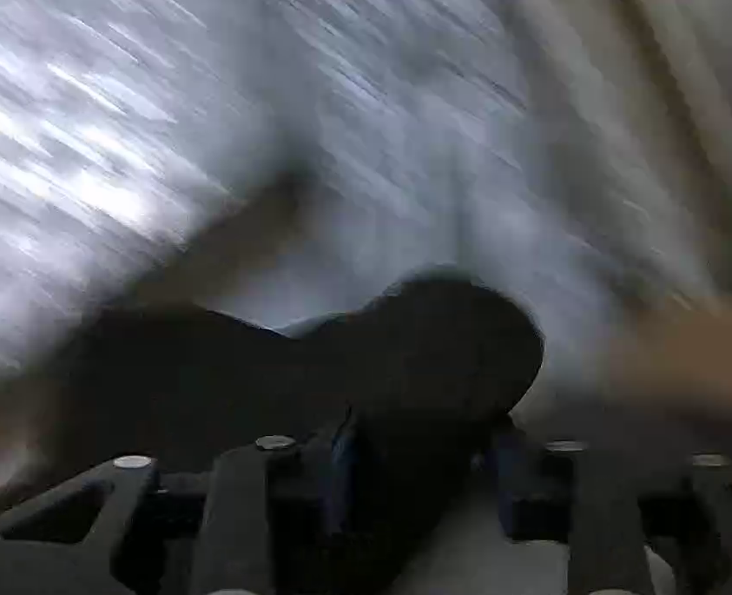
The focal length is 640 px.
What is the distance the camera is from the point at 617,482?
0.084 m

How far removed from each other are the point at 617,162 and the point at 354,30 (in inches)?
14.32

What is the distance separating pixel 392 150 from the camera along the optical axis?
2.593ft

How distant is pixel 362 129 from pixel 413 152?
0.070 meters

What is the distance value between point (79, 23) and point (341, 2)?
31.7 centimetres

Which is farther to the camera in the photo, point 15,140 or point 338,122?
point 338,122

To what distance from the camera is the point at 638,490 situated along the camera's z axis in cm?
8.4

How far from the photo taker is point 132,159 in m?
0.648

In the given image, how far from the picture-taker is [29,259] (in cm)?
61.8

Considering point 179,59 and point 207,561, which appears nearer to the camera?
point 207,561

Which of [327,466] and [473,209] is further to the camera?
[473,209]

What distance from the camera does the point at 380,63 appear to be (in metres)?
0.755

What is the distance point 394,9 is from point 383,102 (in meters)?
0.117

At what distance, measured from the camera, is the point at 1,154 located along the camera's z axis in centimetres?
58.8

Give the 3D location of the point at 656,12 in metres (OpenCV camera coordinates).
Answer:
(0.372, -0.371, 0.718)

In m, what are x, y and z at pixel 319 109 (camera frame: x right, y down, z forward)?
(-0.060, -0.234, 0.781)

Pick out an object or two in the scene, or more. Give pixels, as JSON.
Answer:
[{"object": "black garment", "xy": [430, 357]}]

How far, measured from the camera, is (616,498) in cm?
7.9
